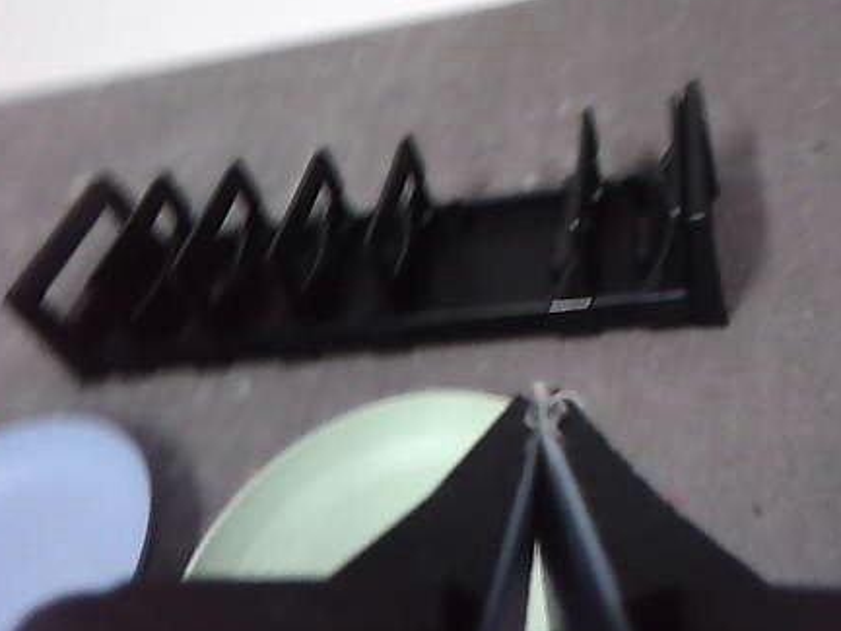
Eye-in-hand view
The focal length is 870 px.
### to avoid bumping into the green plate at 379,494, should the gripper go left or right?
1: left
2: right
2

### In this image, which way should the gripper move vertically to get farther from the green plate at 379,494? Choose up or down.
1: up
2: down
1

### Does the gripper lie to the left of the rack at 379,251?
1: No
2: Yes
1

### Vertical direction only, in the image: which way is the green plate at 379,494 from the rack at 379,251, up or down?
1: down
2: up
1

